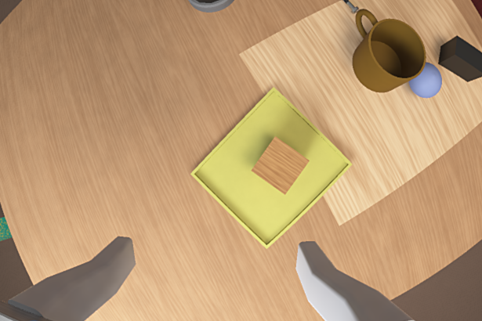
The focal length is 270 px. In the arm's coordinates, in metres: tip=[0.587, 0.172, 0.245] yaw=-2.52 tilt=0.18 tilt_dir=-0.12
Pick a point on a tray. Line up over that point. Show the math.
Tray: pixel (253, 192)
Where the gripper would land: (255, 183)
Offset right in the picture ≈ -0.003 m
Offset up in the picture ≈ -0.014 m
Picture right, in the arm's axes = (cos(yaw), sin(yaw)) = (cos(-2.52), sin(-2.52)) = (-0.813, -0.582)
Picture up, in the arm's axes = (-sin(yaw), cos(yaw)) = (0.582, -0.813)
Move = offset right · picture right + offset up · picture up = -0.003 · (-0.813, -0.582) + (-0.014) · (0.582, -0.813) = (-0.006, 0.013) m
Target = tip + move = (0.587, 0.172) + (-0.006, 0.013) = (0.581, 0.185) m
Length of the move = √((-0.006)² + 0.013²) = 0.014 m
Lined up already (within 0.02 m)? 0.014 < 0.02, so yes
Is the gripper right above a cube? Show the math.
Cube: pixel (280, 165)
Where the gripper would land: (255, 183)
Offset right in the picture ≈ 0.035 m
Offset up in the picture ≈ 0.030 m
Picture right, in the arm's axes = (cos(yaw), sin(yaw)) = (cos(-2.52), sin(-2.52)) = (-0.813, -0.582)
Picture up, in the arm's axes = (-sin(yaw), cos(yaw)) = (0.582, -0.813)
Move = offset right · picture right + offset up · picture up = 0.035 · (-0.813, -0.582) + 0.030 · (0.582, -0.813) = (-0.011, -0.045) m
Target = tip + move = (0.587, 0.172) + (-0.011, -0.045) = (0.576, 0.127) m
Length of the move = √((-0.011)² + (-0.045)²) = 0.046 m
Lined up (within 0.02 m)? 0.046 ≥ 0.02, so no
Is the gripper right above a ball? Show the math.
Ball: pixel (427, 81)
Where the gripper would land: (255, 183)
Offset right in the picture ≈ 0.258 m
Offset up in the picture ≈ 0.149 m
Picture right, in the arm's axes = (cos(yaw), sin(yaw)) = (cos(-2.52), sin(-2.52)) = (-0.813, -0.582)
Picture up, in the arm's axes = (-sin(yaw), cos(yaw)) = (0.582, -0.813)
Move = offset right · picture right + offset up · picture up = 0.258 · (-0.813, -0.582) + 0.149 · (0.582, -0.813) = (-0.123, -0.271) m
Target = tip + move = (0.587, 0.172) + (-0.123, -0.271) = (0.464, -0.099) m
Length of the move = √((-0.123)² + (-0.271)²) = 0.298 m
Lined up (within 0.02 m)? 0.298 ≥ 0.02, so no
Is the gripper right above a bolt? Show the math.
Bolt: pixel (349, 3)
Where the gripper would land: (255, 183)
Offset right in the picture ≈ 0.158 m
Offset up in the picture ≈ 0.291 m
Picture right, in the arm's axes = (cos(yaw), sin(yaw)) = (cos(-2.52), sin(-2.52)) = (-0.813, -0.582)
Picture up, in the arm's axes = (-sin(yaw), cos(yaw)) = (0.582, -0.813)
Move = offset right · picture right + offset up · picture up = 0.158 · (-0.813, -0.582) + 0.291 · (0.582, -0.813) = (0.041, -0.329) m
Target = tip + move = (0.587, 0.172) + (0.041, -0.329) = (0.628, -0.157) m
Length of the move = √(0.041² + (-0.329)²) = 0.332 m
Lined up (within 0.02 m)? 0.332 ≥ 0.02, so no
